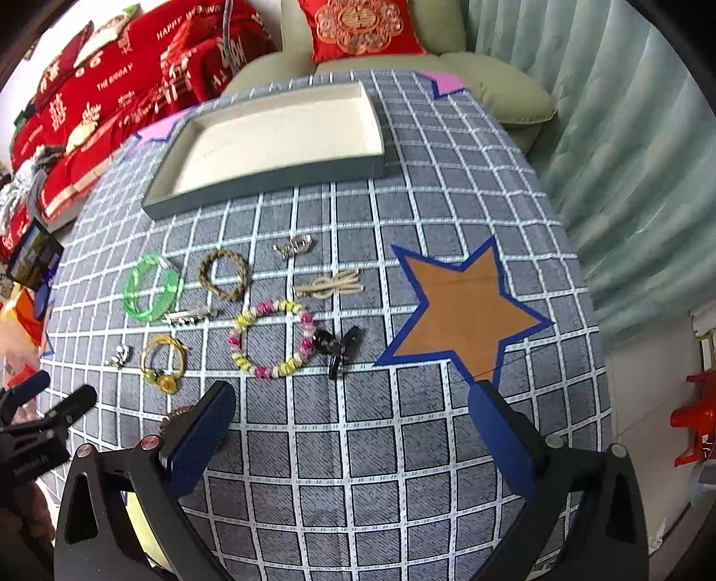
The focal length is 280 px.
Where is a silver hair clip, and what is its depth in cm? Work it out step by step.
Pixel: (299, 245)
Opposite edges: (278, 253), (312, 239)
Span in pixels = sqrt((312 - 278)^2 + (253 - 239)^2) = 37 px
Real span ≈ 3.2 cm
Distance from the camera = focal length * real span / span in pixels = 280 * 3.2 / 37 = 24.2 cm
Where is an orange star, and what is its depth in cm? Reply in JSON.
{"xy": [466, 319], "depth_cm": 20.7}
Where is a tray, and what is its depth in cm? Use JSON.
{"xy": [307, 136], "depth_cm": 30.0}
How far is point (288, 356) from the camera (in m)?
0.20
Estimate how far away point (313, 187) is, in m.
0.27
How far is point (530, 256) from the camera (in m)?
0.23
